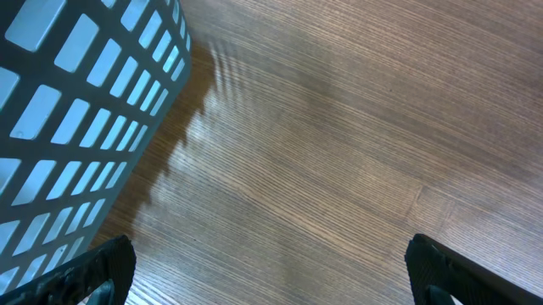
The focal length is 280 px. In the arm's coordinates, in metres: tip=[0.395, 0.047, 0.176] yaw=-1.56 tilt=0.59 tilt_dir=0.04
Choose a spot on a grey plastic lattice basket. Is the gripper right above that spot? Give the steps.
Grey plastic lattice basket: at (95, 56)
Where the gripper would land: (273, 210)
Error right in the picture ≈ -0.091 m
Error up in the picture ≈ 0.088 m
Picture right, in the arm's axes = (cos(yaw), sin(yaw)) = (cos(-1.56), sin(-1.56)) = (0.011, -1.000)
Picture up, in the arm's axes = (-sin(yaw), cos(yaw)) = (1.000, 0.011)
Move = error right * picture right + error up * picture up = -0.091 * (0.011, -1.000) + 0.088 * (1.000, 0.011) = (0.087, 0.092) m
Goal = tip + move = (0.395, 0.047) + (0.087, 0.092) = (0.482, 0.139) m
Length of the move = sqrt(0.087^2 + 0.092^2) = 0.127 m
Lined up (within 0.02 m)? 0.127 >= 0.02, so no
